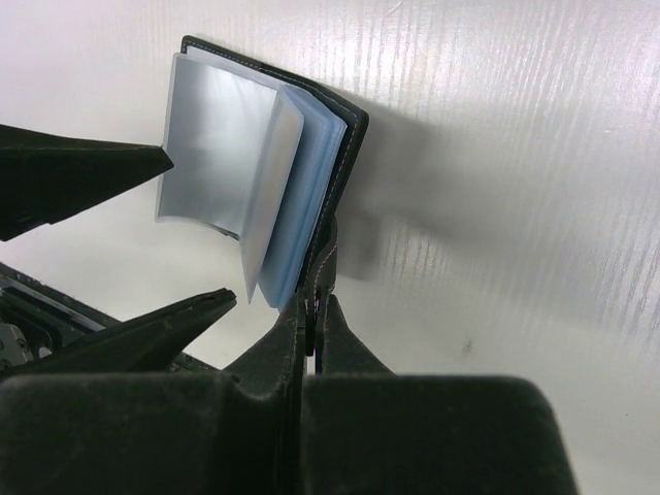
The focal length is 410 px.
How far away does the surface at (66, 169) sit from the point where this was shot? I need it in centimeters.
15.4 cm
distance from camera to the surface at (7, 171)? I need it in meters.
0.140 m
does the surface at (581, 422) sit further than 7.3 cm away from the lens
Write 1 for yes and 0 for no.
1
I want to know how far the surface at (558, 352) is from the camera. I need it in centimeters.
17.9 cm
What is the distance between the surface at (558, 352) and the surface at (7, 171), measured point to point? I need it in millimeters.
230 mm
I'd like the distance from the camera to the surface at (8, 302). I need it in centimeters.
43.9 cm
